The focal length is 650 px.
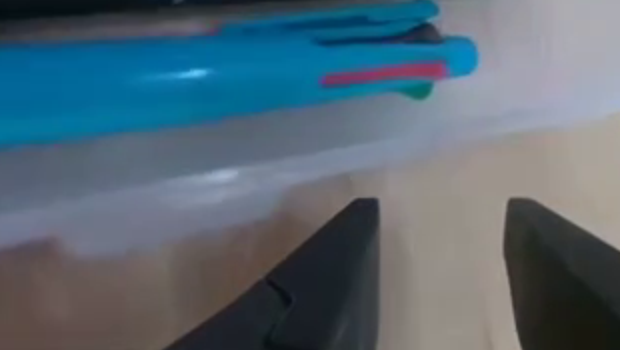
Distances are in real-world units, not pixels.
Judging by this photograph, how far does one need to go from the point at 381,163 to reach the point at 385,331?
1.29 inches

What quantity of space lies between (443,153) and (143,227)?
62 millimetres

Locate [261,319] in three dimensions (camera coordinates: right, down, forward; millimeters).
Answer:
(-5, 14, 68)

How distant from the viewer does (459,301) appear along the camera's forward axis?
13.7 centimetres

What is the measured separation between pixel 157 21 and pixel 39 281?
44mm

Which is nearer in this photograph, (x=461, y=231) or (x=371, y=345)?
(x=371, y=345)

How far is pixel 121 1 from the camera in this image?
0.311 ft

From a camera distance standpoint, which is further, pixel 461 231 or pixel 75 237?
pixel 461 231

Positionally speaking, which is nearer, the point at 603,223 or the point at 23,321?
the point at 23,321

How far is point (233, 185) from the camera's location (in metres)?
0.118

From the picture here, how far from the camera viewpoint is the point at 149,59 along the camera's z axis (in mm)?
93

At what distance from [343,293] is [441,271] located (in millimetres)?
67

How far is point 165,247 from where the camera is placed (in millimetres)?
113

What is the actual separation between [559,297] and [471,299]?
2.30 inches

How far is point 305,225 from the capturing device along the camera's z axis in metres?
0.124

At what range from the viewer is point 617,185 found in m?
0.158

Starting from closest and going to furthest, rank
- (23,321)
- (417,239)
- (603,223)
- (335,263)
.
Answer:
(335,263) < (23,321) < (417,239) < (603,223)

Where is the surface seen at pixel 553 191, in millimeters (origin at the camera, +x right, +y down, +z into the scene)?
(57, 4, 149)

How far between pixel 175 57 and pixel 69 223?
0.108 feet

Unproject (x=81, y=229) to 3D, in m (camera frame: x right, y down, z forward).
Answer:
(-0.036, 0.008, 0.109)

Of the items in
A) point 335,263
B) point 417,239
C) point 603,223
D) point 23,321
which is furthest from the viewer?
point 603,223

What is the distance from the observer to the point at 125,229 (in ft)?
0.365

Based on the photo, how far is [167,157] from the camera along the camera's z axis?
11.4cm
